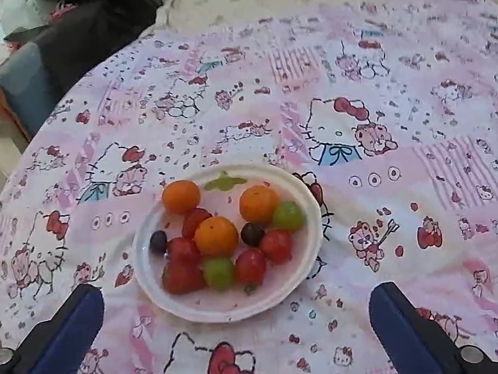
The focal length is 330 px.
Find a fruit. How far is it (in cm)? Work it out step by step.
Location: (217, 236)
Edge pixels: (193, 238), (238, 235)
Apparent span = √((238 - 193)² + (238 - 235)²) = 45 px
Real span ≈ 4.5 cm
Distance from the camera = focal length × real span / apparent span = 330 × 4.5 / 45 = 33.0 cm
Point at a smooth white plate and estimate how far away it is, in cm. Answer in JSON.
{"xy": [292, 282], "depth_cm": 28.1}
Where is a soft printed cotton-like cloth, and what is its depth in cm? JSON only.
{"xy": [410, 212], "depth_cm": 29.1}
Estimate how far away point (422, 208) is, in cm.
28.7
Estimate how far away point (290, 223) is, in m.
0.325
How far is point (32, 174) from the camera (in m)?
0.471
